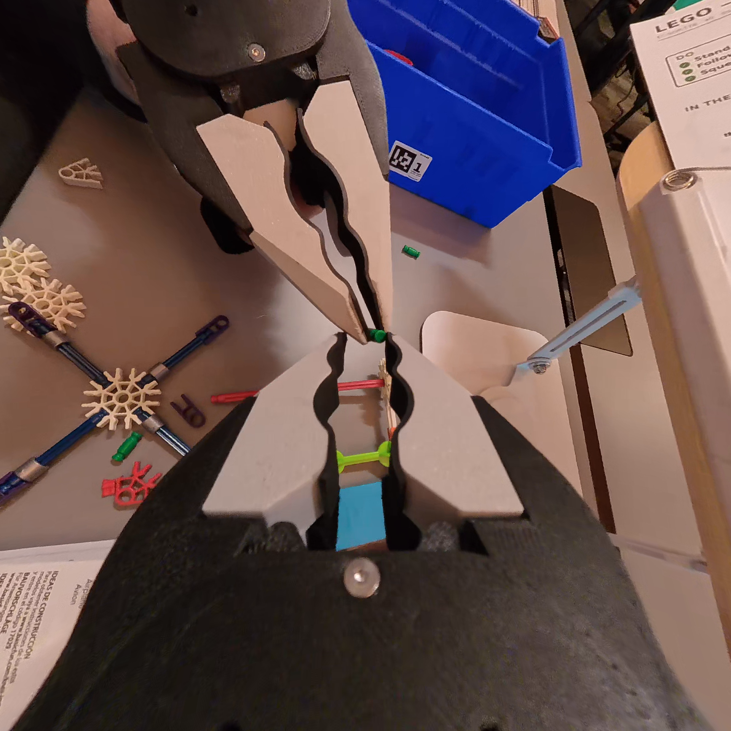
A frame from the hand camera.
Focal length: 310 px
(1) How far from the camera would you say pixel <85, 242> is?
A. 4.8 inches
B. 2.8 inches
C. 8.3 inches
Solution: C.
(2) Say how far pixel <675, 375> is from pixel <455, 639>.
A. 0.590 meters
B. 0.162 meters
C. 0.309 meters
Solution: B.
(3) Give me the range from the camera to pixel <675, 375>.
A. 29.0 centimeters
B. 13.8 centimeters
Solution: B.
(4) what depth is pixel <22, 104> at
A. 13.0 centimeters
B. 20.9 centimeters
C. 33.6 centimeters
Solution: B.
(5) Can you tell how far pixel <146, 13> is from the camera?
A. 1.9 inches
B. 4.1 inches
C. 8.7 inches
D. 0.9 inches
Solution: B.
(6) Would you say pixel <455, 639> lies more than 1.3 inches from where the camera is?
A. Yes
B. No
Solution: A.
